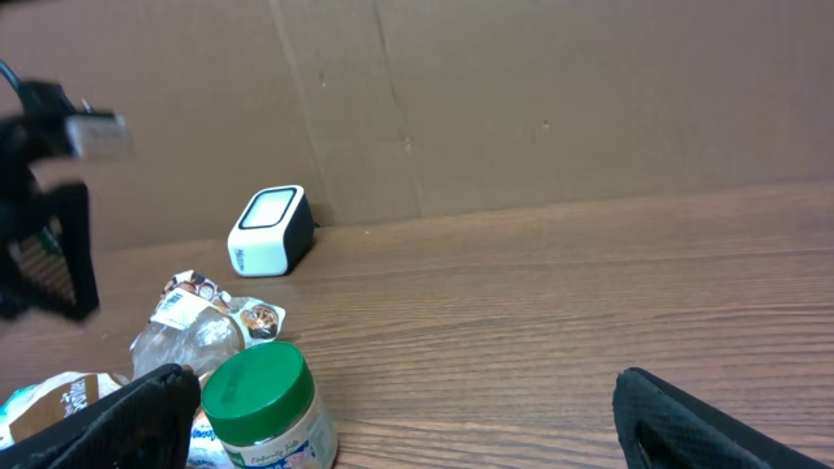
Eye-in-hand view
Question: The white barcode label located at [184, 305] left of the gripper? Return a boolean.
Answer: true

Question: By how much should the gripper move forward to bring its tips level with the white barcode label located at [184, 305] in inches? Leave out the unit.
Answer: 11

